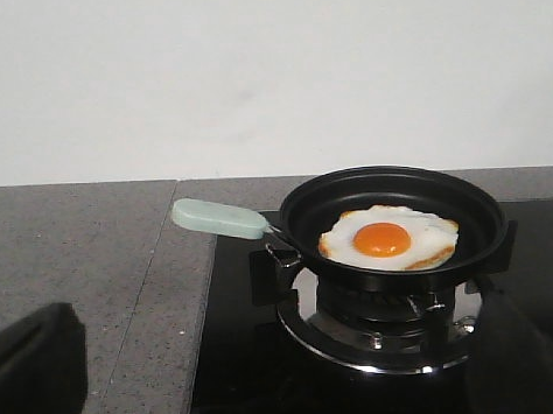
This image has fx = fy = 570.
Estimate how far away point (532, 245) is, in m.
0.555
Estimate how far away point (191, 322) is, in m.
0.465
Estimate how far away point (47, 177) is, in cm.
70.2
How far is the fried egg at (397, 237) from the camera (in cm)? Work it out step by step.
Physical size ~ 10.1 cm
Edges: (320, 237), (457, 237)
Size in the image = 457 - 320 = 137 px
Distance from the camera = focal length * physical size / size in the image = 570 * 10.1 / 137 = 42.0 cm
